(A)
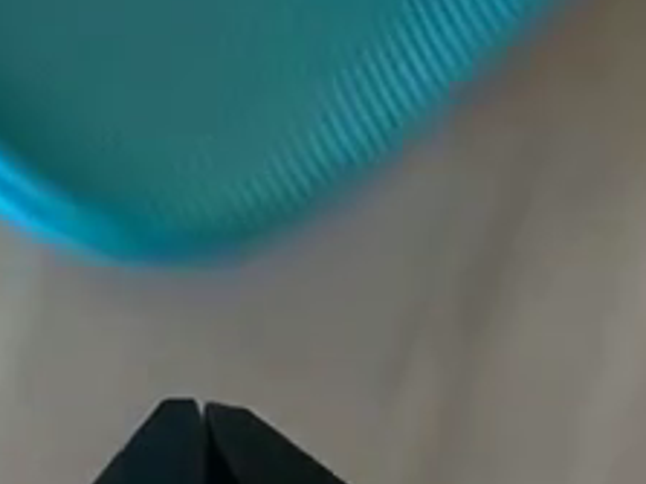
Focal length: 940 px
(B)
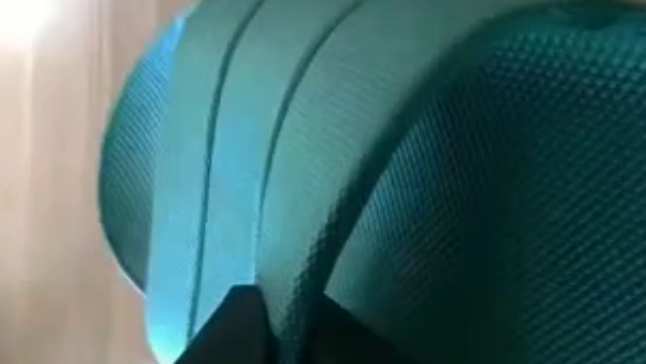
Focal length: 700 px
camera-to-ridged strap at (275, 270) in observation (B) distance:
0.096 metres
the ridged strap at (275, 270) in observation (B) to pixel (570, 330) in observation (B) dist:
0.054 metres
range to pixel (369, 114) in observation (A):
0.132 metres
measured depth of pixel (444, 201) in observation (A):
0.142 metres
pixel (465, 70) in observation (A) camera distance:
0.143 metres
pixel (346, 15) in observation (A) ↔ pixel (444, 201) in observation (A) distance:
0.030 metres
